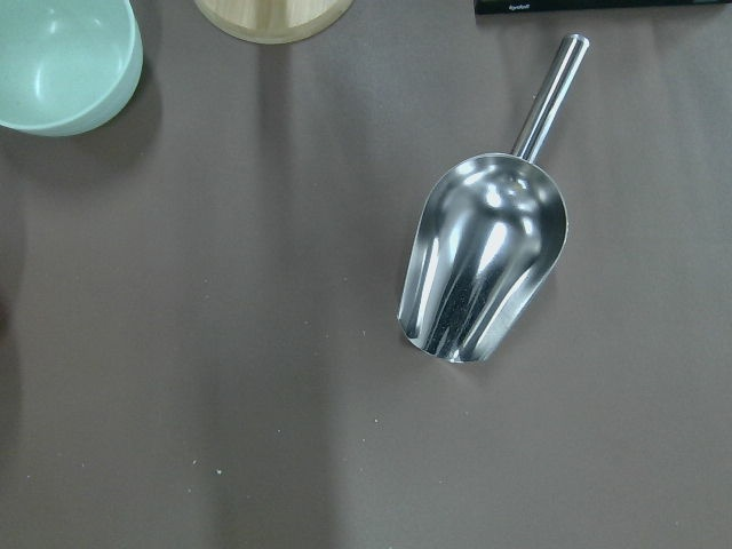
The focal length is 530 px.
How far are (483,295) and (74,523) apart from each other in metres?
0.332

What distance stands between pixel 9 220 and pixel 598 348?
457mm

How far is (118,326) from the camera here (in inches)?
15.60

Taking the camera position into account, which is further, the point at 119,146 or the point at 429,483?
the point at 119,146

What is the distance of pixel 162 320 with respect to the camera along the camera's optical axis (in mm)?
396

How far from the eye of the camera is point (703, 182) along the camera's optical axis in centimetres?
39.6

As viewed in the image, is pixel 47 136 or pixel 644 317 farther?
pixel 47 136

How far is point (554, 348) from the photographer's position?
382mm

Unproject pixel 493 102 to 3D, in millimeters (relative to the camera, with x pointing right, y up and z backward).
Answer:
(98, 133, -411)

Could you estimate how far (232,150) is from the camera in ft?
1.356

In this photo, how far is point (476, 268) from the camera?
36.3 cm

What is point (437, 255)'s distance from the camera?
366 millimetres

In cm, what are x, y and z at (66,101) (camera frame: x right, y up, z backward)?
(-23.9, 13.6, -41.9)

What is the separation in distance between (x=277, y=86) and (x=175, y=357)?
0.224 m

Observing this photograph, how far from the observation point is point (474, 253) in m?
0.363

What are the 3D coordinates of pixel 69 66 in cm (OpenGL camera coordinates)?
(-23.9, 16.5, -42.3)

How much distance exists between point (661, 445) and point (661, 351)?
65 mm

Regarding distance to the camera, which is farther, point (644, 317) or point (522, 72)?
point (522, 72)

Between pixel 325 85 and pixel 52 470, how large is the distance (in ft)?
1.160

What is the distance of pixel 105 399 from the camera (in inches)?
15.30

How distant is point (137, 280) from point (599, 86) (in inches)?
15.16
